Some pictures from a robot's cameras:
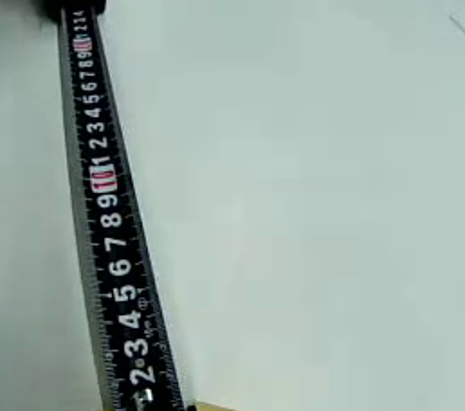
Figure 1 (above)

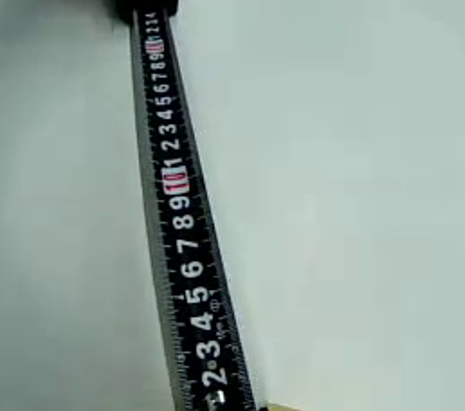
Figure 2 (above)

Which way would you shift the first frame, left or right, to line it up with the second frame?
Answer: right
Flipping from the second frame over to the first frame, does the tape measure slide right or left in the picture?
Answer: left
